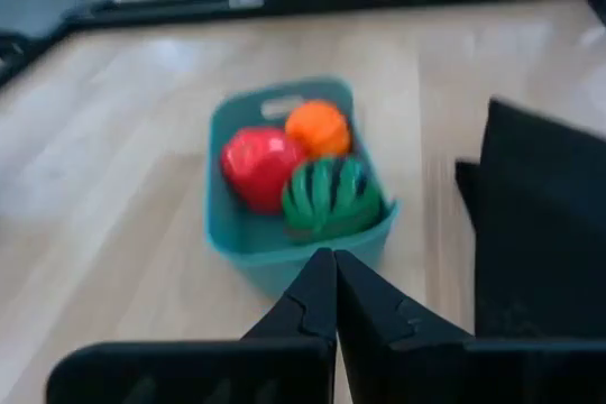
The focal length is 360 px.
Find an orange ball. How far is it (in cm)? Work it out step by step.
Position in the image: (318, 127)
Opposite edges: (286, 133), (347, 124)
Size in pixels = √((347 - 286)² + (133 - 124)²) = 62 px
True size ≈ 4.5 cm
Distance from the camera = focal length · true size / size in pixels = 360 · 4.5 / 62 = 26.1 cm
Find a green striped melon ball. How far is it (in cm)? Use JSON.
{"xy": [332, 196], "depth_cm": 20.9}
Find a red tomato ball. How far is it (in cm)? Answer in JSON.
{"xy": [259, 166], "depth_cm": 23.9}
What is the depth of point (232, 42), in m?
0.50
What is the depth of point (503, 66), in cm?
37.7
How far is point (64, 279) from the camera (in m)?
0.27
